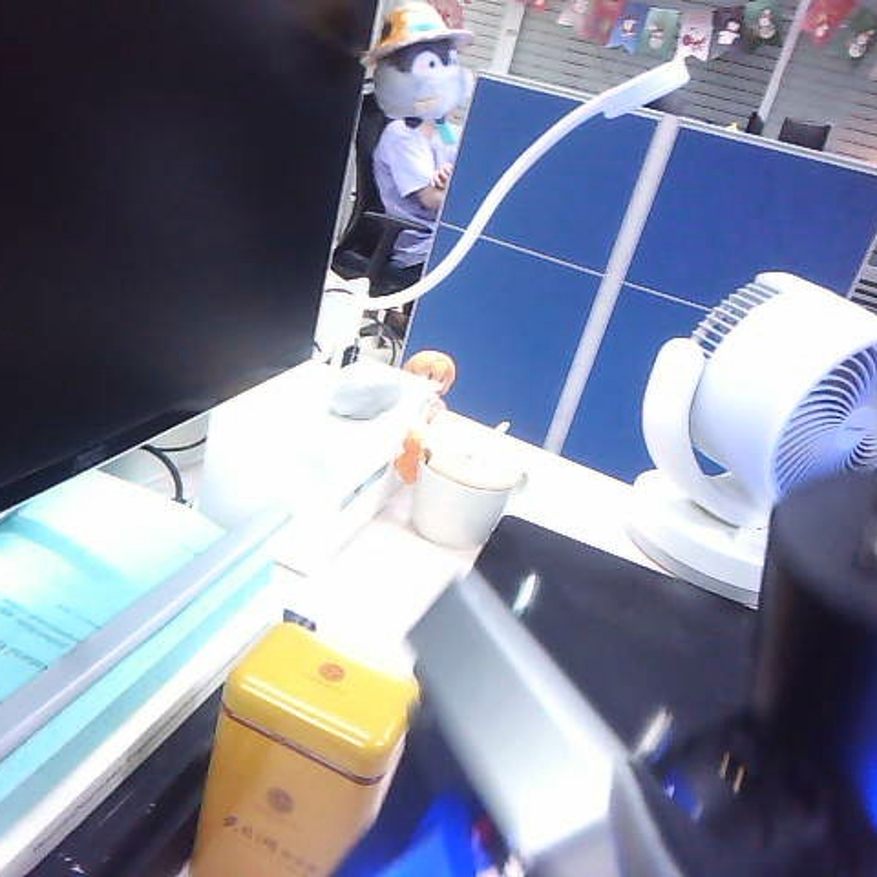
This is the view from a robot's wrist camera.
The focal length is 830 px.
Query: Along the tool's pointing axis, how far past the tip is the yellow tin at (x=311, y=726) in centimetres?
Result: 19.8 centimetres
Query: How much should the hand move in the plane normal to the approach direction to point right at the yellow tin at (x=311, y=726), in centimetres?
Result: 1.9 centimetres to the left / 21.2 centimetres down
